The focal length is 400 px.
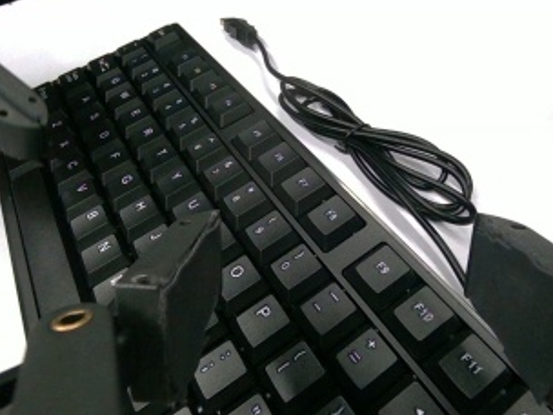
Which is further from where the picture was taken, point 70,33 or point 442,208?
point 70,33

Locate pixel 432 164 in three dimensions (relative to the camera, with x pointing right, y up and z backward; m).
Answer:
(0.071, 0.019, -0.175)

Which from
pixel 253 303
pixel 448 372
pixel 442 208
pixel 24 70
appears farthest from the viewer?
pixel 24 70

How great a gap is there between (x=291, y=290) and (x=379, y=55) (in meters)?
0.170

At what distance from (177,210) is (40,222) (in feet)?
0.207

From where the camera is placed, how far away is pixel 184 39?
0.252 m

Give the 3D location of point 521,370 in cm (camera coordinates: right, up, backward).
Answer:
(4.7, -3.1, -7.2)

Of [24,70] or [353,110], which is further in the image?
[24,70]

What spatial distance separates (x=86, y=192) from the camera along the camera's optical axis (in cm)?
18.2

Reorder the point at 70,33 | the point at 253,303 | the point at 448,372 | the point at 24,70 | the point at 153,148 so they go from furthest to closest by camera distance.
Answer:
the point at 70,33, the point at 24,70, the point at 153,148, the point at 253,303, the point at 448,372

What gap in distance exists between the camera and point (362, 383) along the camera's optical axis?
10.9 centimetres

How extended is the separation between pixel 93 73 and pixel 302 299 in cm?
19.4

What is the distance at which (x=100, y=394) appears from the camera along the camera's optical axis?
0.051m

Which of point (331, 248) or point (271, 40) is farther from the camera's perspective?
point (271, 40)

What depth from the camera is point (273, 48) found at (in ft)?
0.861

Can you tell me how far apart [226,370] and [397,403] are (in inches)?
1.99

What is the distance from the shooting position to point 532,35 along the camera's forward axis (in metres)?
0.224

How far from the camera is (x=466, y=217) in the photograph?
14.4 cm

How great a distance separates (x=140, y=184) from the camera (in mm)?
177

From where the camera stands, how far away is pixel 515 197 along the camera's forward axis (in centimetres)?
15.9

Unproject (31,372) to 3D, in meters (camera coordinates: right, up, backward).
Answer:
(-0.032, -0.022, -0.055)

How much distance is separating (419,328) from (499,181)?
3.49 inches

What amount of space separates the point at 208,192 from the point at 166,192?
0.017 m
